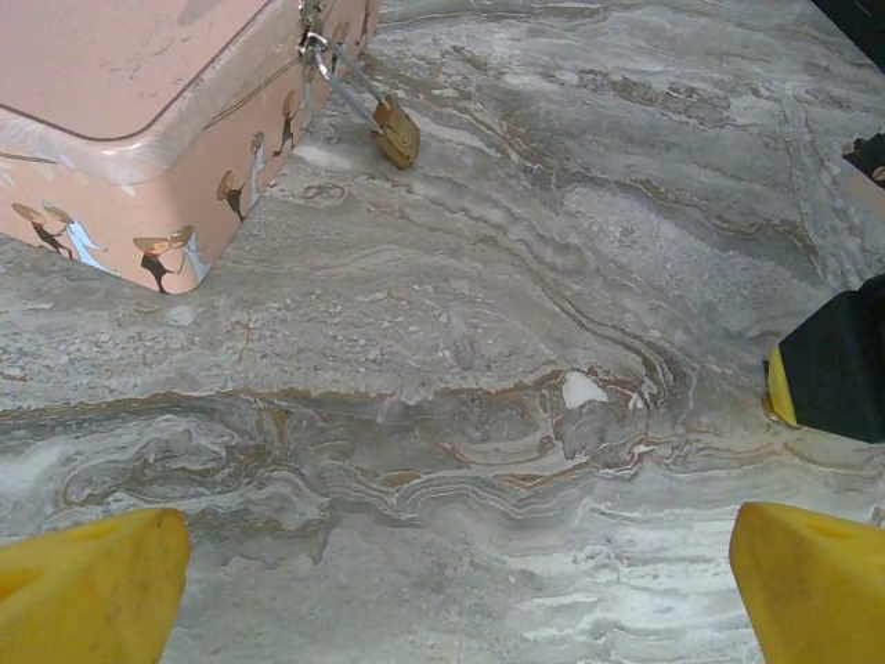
Operator: right or left: where does the pink tin at (152, 116) have to go to get to the small brass padlock at (397, 137)?
Robot: right
Operator: The pink tin at (152, 116) is fixed in place. Closer to the camera or farther from it: which way does the small brass padlock at (397, 137) have to go to reach it?
Robot: closer
